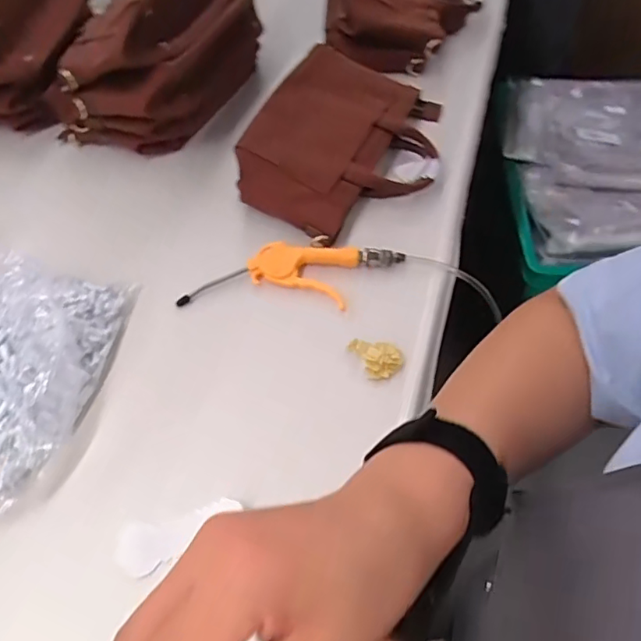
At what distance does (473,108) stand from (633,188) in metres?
0.460

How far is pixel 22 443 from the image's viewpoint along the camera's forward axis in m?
0.547

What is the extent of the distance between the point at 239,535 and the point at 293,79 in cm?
67.6

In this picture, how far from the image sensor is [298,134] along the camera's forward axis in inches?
27.74

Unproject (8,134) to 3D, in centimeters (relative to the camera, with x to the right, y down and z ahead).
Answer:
(-50.7, -30.3, 88.7)

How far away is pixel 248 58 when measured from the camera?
2.904 feet

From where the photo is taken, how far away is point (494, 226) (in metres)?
1.444

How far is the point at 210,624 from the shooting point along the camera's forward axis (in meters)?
0.170

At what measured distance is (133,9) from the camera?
680 mm

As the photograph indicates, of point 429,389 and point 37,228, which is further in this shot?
point 37,228

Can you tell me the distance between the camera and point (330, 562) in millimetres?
185

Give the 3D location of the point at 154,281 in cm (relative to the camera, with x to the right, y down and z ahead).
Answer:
(-25.1, -5.9, 82.7)

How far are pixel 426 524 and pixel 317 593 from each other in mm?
61

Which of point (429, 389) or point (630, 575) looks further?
point (429, 389)

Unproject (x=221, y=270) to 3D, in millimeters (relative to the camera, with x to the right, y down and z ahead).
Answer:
(-145, -73, 801)

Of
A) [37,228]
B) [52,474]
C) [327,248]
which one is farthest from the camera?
[37,228]

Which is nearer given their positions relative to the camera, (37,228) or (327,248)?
(327,248)

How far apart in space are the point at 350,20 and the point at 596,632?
3.005 feet

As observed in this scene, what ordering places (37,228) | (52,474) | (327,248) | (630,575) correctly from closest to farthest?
(630,575) → (52,474) → (327,248) → (37,228)

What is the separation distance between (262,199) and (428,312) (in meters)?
0.258

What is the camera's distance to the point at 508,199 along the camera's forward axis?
1363 millimetres

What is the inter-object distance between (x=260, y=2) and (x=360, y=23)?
48.8 cm

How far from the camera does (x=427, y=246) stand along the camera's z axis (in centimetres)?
79.5
